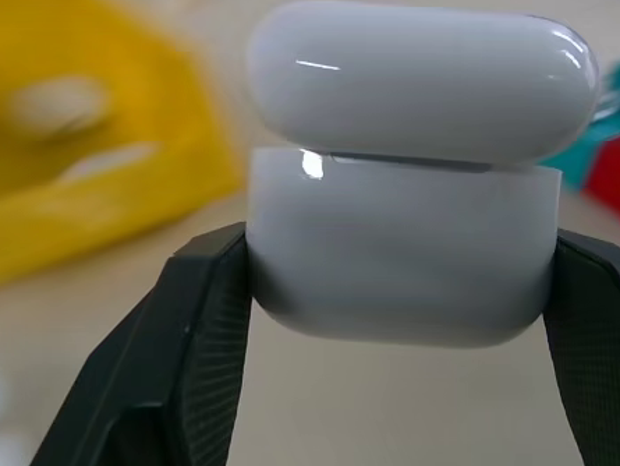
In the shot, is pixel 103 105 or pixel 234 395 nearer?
pixel 234 395

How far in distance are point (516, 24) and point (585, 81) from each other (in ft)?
0.04

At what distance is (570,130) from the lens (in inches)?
2.96

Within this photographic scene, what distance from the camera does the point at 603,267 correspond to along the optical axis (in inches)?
2.90

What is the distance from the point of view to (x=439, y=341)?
87mm

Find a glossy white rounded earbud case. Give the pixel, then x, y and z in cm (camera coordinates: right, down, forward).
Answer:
(407,173), at (1.5, -0.9, 8.3)

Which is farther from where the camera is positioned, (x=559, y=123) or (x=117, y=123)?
(x=117, y=123)

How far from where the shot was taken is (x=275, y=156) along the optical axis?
88 mm

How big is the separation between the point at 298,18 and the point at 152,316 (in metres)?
0.05

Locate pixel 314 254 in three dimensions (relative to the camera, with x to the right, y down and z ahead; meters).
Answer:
(0.001, 0.003, 0.086)

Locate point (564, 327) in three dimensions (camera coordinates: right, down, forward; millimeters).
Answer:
(39, 14, 82)

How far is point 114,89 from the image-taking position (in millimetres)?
327

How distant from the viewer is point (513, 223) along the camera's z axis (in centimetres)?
8.2

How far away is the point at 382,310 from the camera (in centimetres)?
8.6

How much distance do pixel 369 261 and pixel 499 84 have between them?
3.2 centimetres

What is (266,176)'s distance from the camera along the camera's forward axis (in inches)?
3.45

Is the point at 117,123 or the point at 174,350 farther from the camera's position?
the point at 117,123

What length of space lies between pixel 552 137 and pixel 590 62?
12mm
